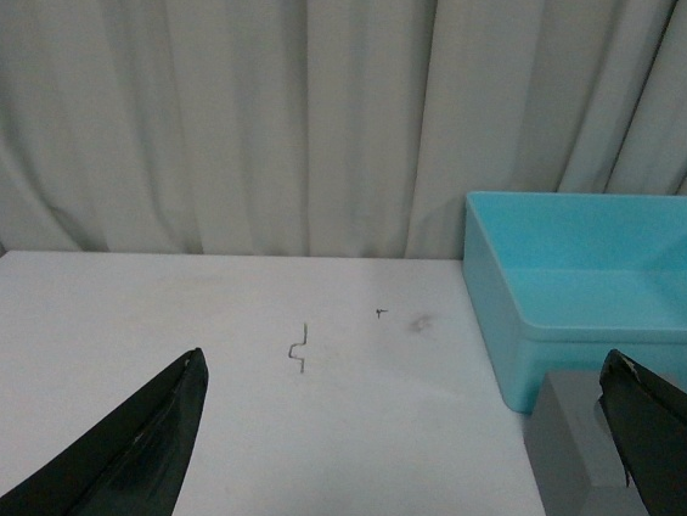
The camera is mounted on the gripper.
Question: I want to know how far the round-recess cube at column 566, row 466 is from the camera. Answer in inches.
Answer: 11.9

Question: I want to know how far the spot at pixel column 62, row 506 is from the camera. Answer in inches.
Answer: 2.4

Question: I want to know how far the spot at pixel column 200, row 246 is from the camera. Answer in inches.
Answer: 24.3

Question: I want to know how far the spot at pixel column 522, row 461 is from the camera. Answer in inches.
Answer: 14.6

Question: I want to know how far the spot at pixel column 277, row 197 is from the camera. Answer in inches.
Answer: 22.2

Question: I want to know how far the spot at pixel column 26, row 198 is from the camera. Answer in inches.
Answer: 22.4

